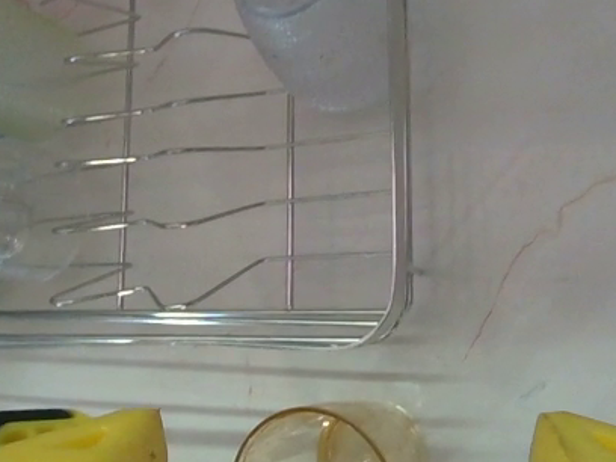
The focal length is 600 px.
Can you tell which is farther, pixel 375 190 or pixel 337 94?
pixel 375 190

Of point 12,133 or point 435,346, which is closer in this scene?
point 435,346

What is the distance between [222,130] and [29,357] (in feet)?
0.667

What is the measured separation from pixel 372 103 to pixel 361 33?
64 millimetres

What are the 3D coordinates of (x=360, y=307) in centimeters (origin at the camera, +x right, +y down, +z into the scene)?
(2.8, 4.0, 31.1)

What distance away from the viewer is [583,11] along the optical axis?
10.92 inches

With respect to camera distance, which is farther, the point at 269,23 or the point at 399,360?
the point at 399,360

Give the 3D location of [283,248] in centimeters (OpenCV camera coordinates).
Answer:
(-1.3, 1.0, 33.3)

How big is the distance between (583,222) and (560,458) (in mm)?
213

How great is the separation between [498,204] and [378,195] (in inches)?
2.46

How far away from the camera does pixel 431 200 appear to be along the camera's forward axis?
0.300m

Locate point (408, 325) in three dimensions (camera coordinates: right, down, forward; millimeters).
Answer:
(51, 48, 299)

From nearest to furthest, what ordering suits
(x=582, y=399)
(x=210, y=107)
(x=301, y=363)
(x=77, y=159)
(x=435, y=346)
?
(x=582, y=399) → (x=435, y=346) → (x=301, y=363) → (x=210, y=107) → (x=77, y=159)

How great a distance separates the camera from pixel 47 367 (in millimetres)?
397

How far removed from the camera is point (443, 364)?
0.951 feet

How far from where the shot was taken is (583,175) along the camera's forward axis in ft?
0.888

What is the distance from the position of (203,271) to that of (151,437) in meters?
0.266

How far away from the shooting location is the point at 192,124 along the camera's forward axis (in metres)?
0.367

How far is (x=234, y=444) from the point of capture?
334 millimetres

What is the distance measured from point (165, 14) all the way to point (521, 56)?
226 millimetres

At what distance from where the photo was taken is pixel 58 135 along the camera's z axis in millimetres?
409

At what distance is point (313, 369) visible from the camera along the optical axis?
1.045 ft

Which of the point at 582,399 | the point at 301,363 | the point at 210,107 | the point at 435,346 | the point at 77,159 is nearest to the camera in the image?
the point at 582,399
